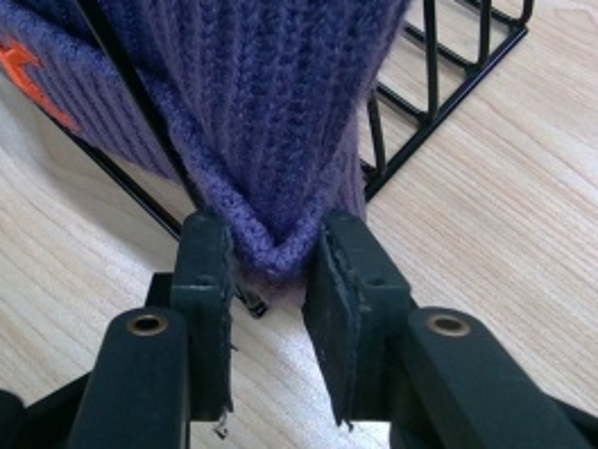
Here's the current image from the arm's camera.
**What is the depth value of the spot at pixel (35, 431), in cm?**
5.7 centimetres

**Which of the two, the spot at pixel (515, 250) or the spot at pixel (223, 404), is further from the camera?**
The spot at pixel (515, 250)

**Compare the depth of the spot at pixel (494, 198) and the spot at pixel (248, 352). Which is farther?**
The spot at pixel (494, 198)

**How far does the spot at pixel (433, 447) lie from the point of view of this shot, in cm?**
6.8 centimetres

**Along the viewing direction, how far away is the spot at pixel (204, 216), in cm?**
10.3 centimetres

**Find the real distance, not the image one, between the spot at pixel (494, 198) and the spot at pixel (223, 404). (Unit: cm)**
13.6 centimetres

